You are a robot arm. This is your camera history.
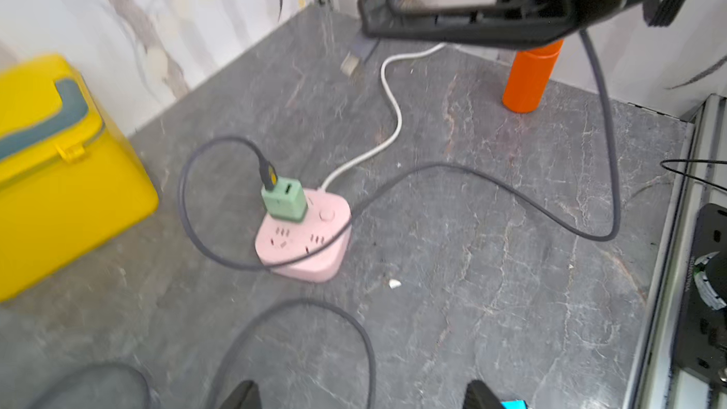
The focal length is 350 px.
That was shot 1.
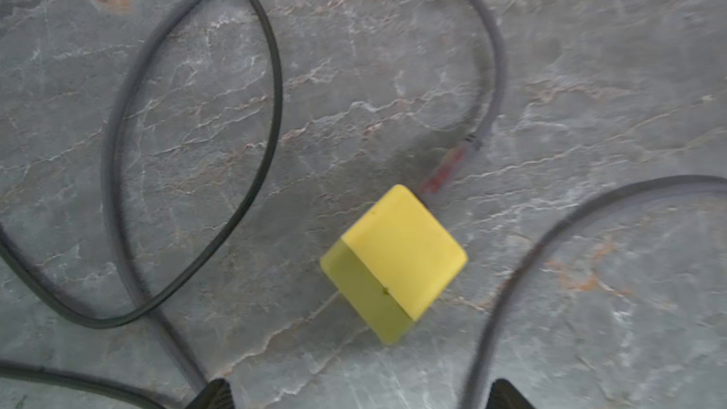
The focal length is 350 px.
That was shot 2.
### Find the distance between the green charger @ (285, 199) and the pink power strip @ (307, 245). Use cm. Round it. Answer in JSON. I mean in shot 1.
{"estimate_cm": 5}

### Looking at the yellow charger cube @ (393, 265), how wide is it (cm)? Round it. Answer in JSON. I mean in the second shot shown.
{"estimate_cm": 4}

